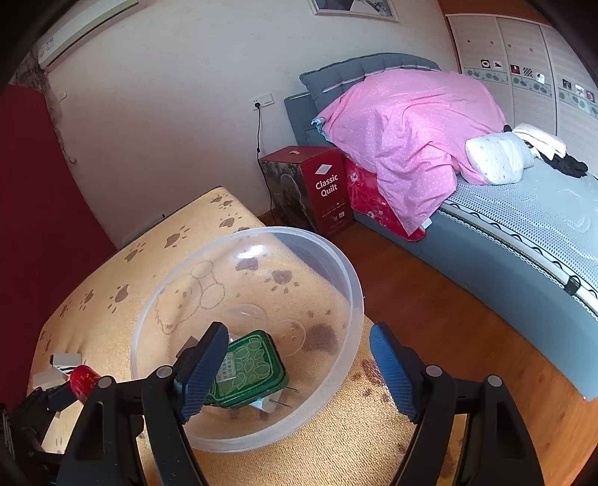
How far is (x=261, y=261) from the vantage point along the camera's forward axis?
0.886 ft

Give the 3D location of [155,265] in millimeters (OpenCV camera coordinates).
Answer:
(-249, 3, 339)

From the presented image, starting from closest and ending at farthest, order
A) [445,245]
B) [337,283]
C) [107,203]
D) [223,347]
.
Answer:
[223,347], [337,283], [445,245], [107,203]

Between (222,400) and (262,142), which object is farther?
(262,142)

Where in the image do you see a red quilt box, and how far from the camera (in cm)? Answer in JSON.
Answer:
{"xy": [318, 187], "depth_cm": 119.9}

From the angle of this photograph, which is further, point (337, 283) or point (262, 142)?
point (262, 142)

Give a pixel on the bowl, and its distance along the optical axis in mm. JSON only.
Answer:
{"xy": [243, 233], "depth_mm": 263}

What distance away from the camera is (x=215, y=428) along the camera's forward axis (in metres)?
0.138

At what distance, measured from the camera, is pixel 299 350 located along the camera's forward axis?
17.6cm

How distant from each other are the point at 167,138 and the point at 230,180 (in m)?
0.556

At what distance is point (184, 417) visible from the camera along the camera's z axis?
58mm

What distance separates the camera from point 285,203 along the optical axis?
1455 millimetres

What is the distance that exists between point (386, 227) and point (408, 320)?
0.519 metres

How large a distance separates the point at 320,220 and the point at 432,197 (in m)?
0.655

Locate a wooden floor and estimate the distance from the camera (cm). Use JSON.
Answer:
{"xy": [430, 318], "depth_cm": 84.6}

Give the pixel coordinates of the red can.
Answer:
(84, 378)

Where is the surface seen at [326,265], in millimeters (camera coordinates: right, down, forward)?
(24, 1, 216)

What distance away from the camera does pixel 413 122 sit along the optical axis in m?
0.720

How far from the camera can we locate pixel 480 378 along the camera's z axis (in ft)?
1.907

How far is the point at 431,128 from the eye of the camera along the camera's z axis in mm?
693

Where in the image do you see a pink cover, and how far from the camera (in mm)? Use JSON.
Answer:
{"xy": [411, 131], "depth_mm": 740}

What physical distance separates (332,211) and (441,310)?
0.811m

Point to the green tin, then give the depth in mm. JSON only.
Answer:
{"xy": [250, 370], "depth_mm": 128}
